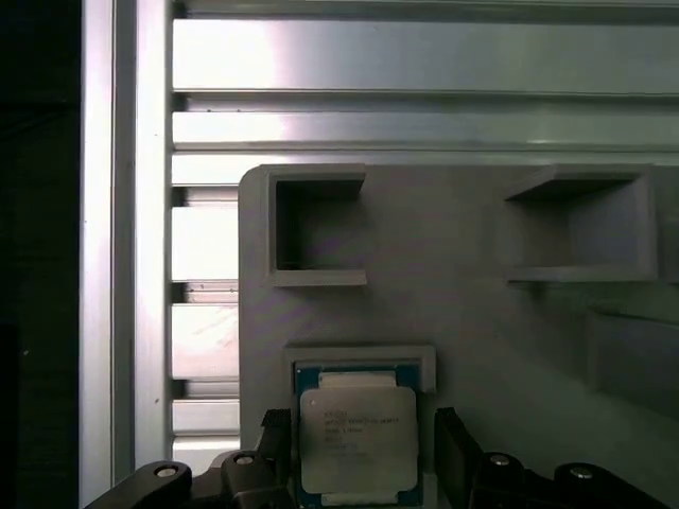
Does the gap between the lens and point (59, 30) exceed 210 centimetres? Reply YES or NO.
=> NO
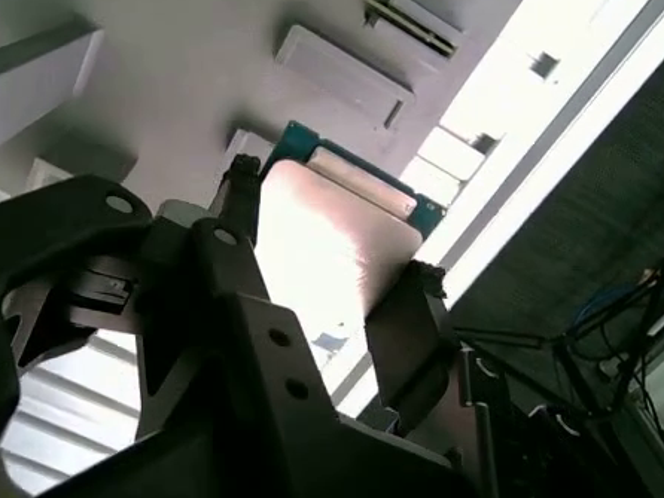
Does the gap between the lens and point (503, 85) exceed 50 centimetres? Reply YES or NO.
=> NO
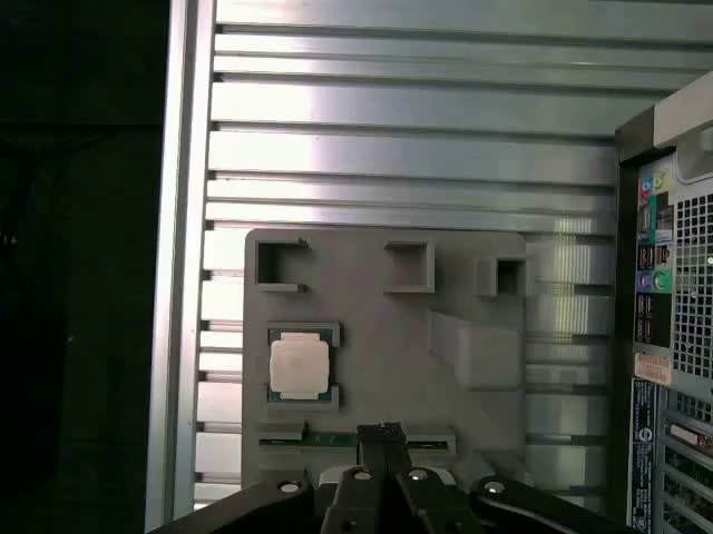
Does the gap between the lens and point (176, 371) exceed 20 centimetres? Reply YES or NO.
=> YES
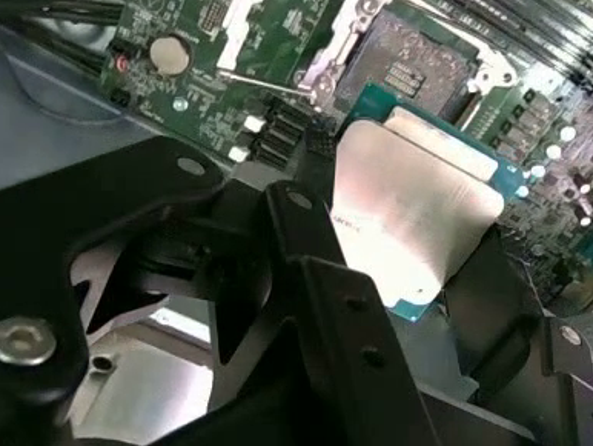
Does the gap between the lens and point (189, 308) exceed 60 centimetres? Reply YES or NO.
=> NO
